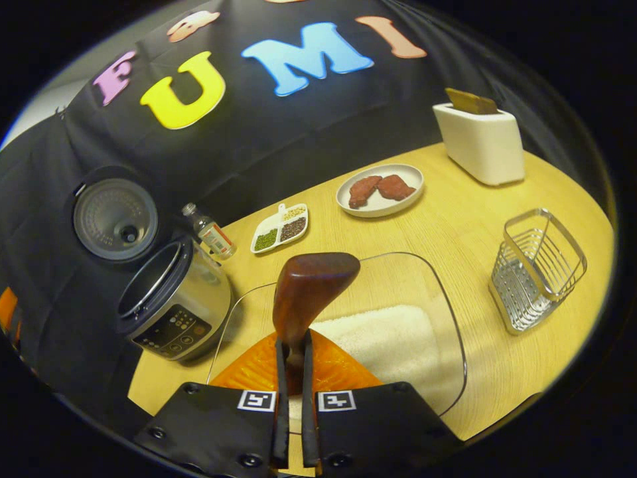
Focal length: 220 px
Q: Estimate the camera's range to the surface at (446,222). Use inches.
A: Approx. 12.9 inches
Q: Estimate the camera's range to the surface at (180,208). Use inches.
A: Approx. 27.8 inches
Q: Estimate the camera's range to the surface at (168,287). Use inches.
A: Approx. 8.7 inches
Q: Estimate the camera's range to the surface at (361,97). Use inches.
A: Approx. 21.2 inches
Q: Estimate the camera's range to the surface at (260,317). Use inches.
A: Approx. 13.1 inches
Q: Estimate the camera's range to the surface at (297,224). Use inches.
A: Approx. 20.0 inches
